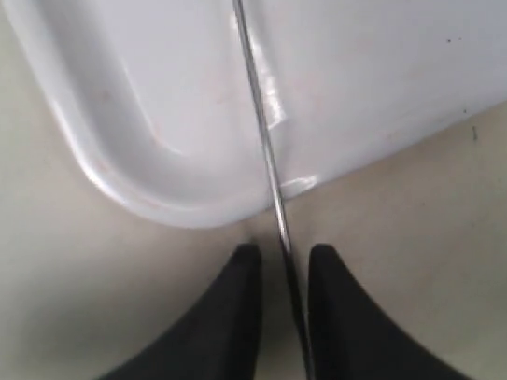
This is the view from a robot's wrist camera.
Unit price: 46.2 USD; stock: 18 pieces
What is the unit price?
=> The unit price is 46.2 USD.
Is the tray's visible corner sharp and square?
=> No, it's rounded.
Quick one: fingertip distance to the skewer @ <258, 110>? Roughly is fine.
=> ~5 centimeters
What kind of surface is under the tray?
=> The tray is on a plain, smooth-looking greyish-beige surface.
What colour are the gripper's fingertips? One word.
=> Black
